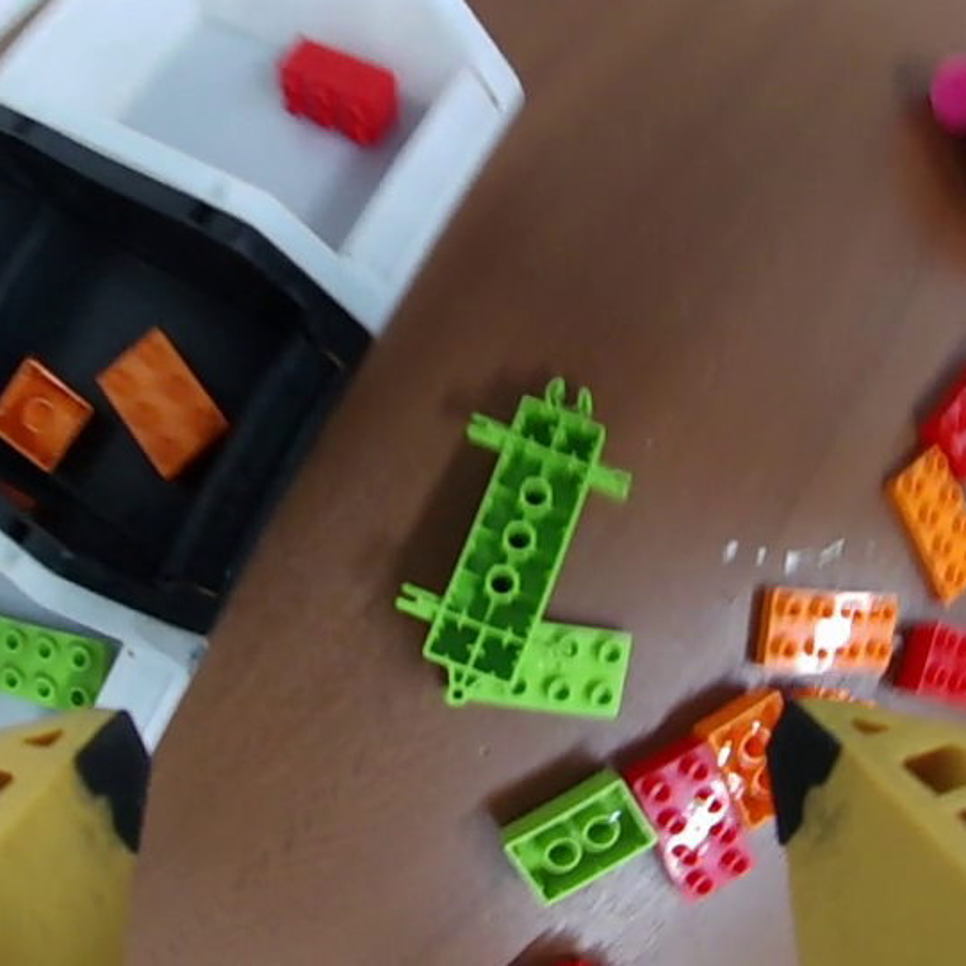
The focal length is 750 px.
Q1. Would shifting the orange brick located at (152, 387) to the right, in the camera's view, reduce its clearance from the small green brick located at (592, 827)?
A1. yes

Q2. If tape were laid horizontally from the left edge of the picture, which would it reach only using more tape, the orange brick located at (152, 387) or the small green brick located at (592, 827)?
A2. the small green brick

